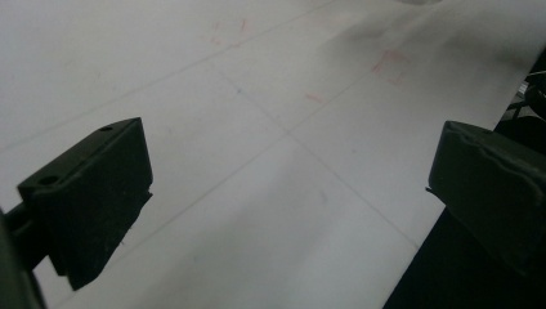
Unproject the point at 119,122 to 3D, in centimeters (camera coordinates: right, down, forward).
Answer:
(-4.3, -0.9, 7.8)

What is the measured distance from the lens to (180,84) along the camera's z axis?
0.650 ft

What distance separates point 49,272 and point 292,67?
20.0cm

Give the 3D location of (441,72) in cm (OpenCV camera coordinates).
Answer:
(16.2, -7.8, 26.5)

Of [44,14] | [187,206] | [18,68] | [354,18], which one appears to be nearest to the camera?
[187,206]

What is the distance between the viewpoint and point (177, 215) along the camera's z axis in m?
0.145

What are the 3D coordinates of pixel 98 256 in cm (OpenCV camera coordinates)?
(-4.0, 2.4, 6.4)

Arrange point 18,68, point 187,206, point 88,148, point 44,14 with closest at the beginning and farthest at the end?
point 88,148 → point 187,206 → point 18,68 → point 44,14

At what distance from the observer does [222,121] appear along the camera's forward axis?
186 millimetres

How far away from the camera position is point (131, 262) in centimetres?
12.9

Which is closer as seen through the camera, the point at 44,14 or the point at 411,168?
the point at 411,168

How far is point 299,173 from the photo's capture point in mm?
174

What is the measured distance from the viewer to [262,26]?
25.6 centimetres

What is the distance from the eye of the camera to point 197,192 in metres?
0.154

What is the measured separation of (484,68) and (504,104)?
5.0cm

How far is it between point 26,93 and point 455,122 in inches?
8.86

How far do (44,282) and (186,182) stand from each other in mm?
73

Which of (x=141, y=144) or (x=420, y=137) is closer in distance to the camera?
(x=141, y=144)

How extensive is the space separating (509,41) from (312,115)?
296 millimetres

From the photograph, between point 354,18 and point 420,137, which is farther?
point 354,18

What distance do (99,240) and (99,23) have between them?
0.220 m

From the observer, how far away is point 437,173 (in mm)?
81

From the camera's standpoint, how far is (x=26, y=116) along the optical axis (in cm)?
16.2
